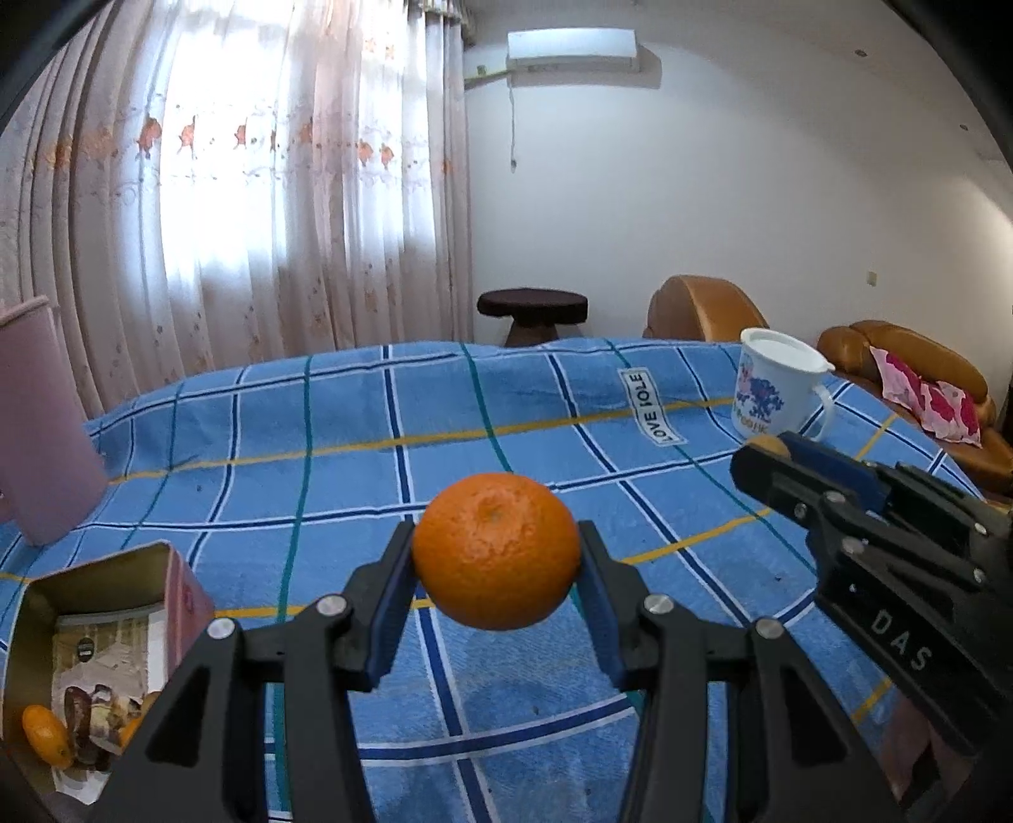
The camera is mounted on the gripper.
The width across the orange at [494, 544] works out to 4.5cm.
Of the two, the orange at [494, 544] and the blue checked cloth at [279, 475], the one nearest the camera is the orange.
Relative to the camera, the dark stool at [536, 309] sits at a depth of 190.7cm.
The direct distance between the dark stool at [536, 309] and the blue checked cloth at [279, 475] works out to 180.2cm.
